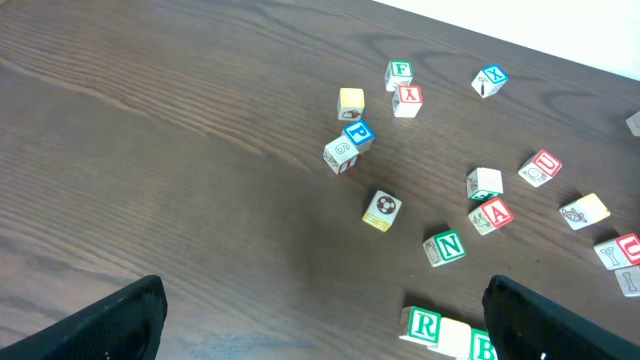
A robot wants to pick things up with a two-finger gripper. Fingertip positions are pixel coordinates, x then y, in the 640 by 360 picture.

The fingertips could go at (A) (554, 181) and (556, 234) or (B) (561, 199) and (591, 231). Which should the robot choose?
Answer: B

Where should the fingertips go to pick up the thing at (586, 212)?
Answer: [[562, 188], [594, 241]]

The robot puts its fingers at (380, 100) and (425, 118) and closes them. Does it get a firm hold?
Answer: Yes

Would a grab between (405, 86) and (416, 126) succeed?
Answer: No

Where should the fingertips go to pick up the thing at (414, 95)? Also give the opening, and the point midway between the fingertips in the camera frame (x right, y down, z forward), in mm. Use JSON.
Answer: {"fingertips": [[379, 100], [428, 105]], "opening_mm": 68, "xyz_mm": [113, -108, 451]}

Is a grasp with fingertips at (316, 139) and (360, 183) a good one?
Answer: Yes

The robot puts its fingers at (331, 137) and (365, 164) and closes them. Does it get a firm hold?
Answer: Yes

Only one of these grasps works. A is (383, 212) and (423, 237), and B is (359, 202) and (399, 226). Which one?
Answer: B

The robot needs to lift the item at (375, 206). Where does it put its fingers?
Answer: [[359, 203], [399, 225]]

